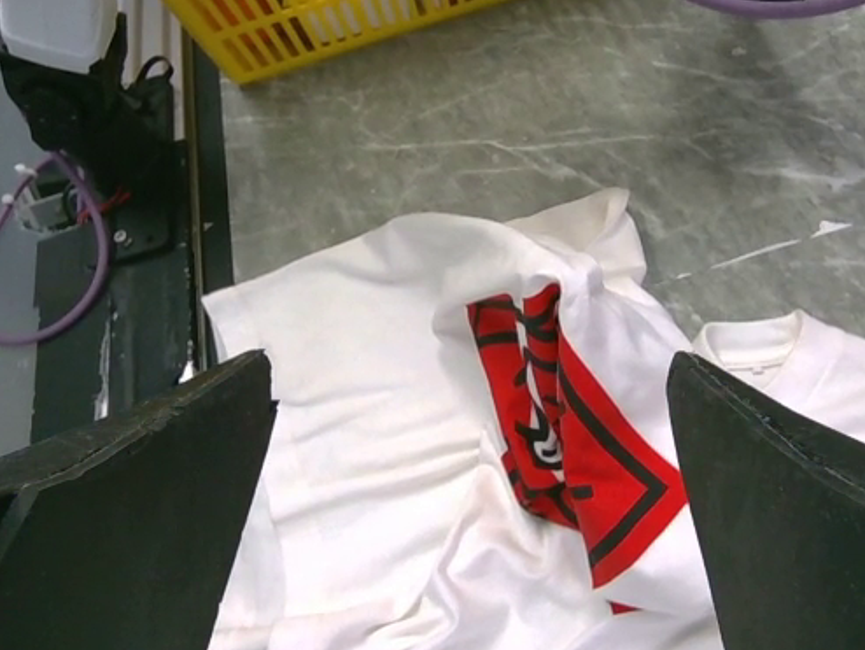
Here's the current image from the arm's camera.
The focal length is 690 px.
### The garment at (396, 580) within 50 cm of the fingers' ends?
A: Yes
B: No
A

